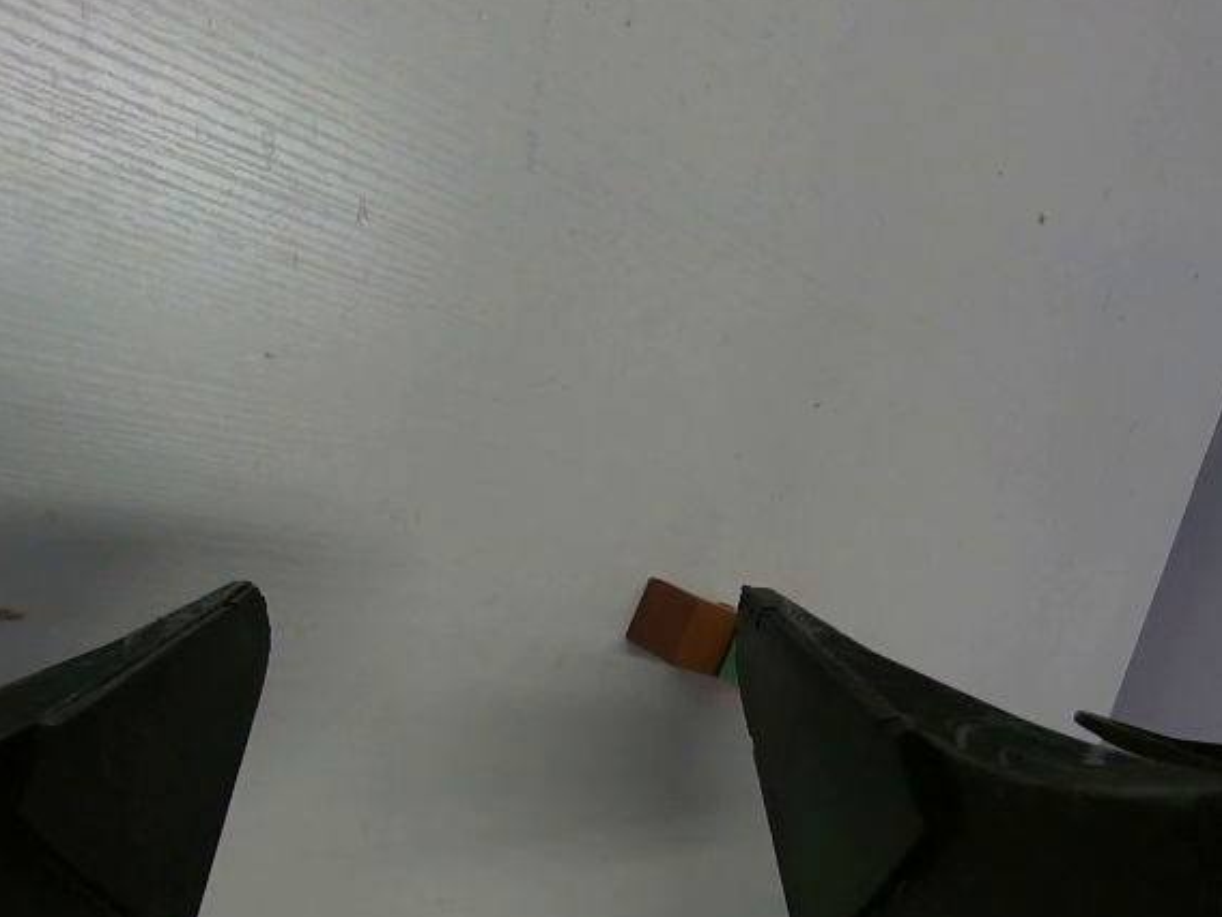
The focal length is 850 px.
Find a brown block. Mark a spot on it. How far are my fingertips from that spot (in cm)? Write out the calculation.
Where the fingertips would meet: pixel (497, 605), depth ≈ 14.9 cm
Brown block: pixel (680, 625), depth ≈ 35.0 cm
Forward = object depth − fingertip depth = 35.0 − 14.9 = 20.1 cm
Right of the fingertips ≈ 6.9 cm
Down from the fingertips ≈ 3.1 cm
Distance = √(forward² + right² + down²) = √(20.1² + 6.9² + 3.1²) = 21.5 cm
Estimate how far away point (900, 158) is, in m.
0.39
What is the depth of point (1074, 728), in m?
0.70
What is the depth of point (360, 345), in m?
0.27
